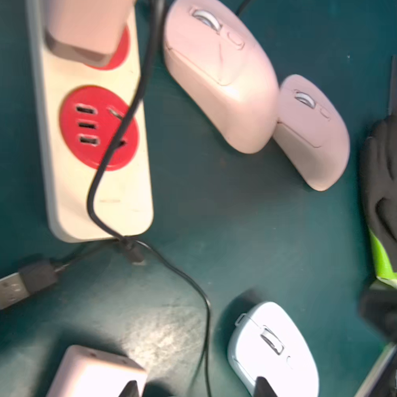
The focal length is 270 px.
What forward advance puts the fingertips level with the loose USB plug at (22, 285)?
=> Around 39 mm
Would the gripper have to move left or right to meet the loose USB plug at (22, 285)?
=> Left
